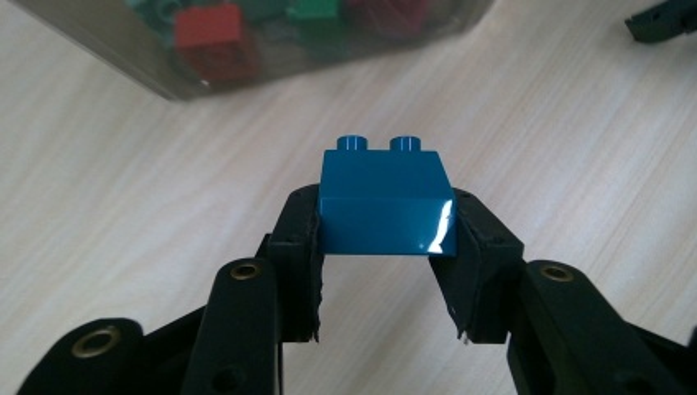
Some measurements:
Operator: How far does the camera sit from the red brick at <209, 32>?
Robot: It's 0.149 m away.
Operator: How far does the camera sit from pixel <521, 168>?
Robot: It's 0.176 m away.
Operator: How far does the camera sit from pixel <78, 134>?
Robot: It's 0.204 m away.
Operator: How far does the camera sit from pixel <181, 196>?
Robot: It's 0.189 m away.
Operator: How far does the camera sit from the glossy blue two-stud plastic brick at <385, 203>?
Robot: It's 0.086 m away.
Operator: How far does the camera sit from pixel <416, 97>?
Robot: It's 0.190 m away.
